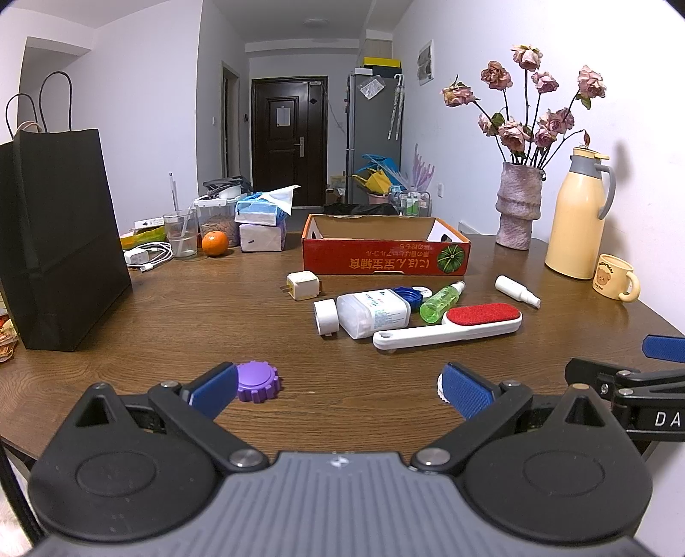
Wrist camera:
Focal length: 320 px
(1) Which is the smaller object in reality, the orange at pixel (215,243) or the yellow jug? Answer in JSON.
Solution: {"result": "orange"}
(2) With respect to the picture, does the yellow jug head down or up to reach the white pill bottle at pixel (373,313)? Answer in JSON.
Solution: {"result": "down"}
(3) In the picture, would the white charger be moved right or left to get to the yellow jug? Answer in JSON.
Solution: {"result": "right"}
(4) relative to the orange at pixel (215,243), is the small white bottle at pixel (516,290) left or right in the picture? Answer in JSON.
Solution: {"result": "right"}
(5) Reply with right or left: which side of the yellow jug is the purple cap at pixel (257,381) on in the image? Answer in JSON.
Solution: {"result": "left"}
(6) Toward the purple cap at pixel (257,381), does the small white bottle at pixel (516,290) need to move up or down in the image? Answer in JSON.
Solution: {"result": "down"}
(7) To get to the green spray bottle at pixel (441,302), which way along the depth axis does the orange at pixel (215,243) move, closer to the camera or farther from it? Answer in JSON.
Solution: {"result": "closer"}
